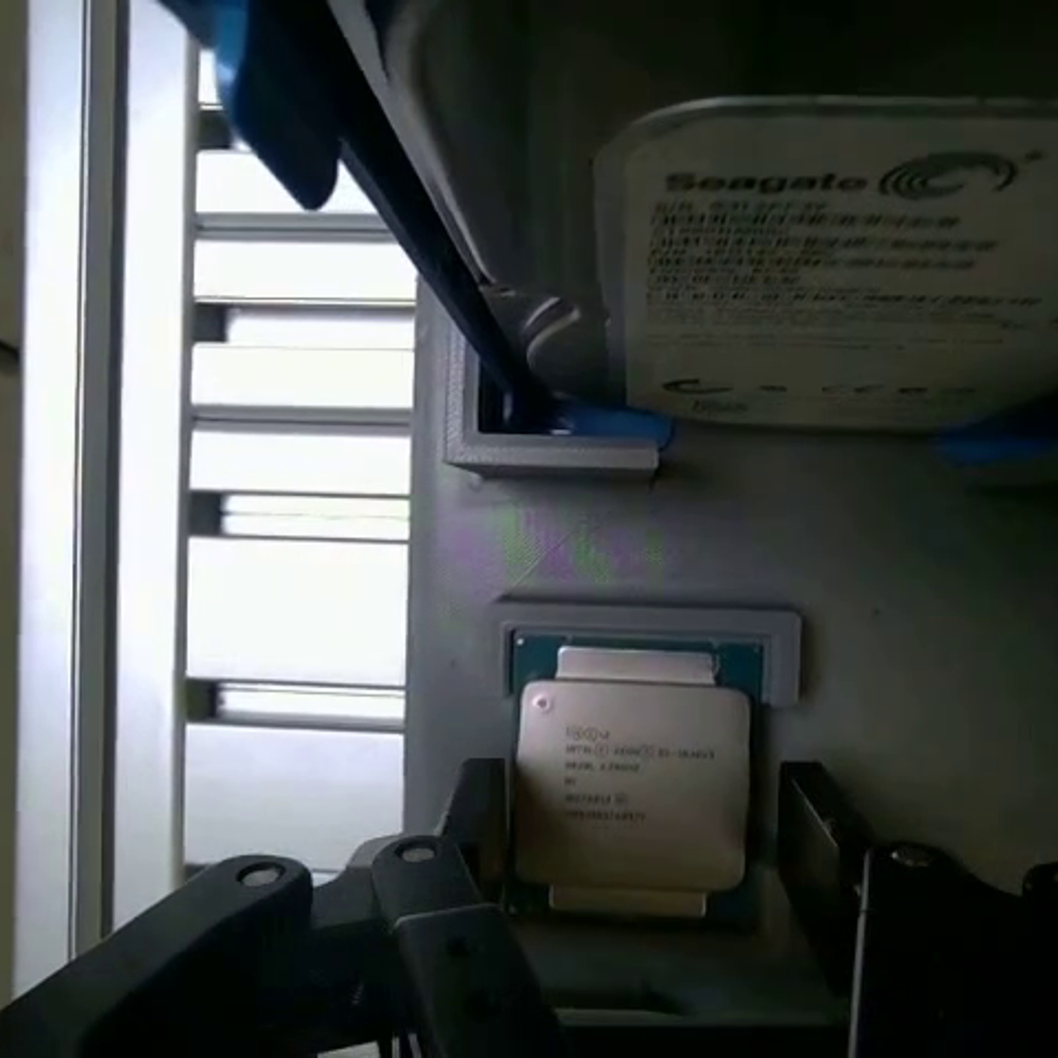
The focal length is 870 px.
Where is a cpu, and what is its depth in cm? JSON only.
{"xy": [633, 772], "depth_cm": 15.3}
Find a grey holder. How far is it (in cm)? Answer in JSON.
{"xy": [776, 627], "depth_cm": 15.5}
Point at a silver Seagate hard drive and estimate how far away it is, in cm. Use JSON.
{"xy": [929, 265], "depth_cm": 7.0}
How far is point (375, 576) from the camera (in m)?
0.177
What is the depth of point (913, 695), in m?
0.165
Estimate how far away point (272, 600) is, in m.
0.179
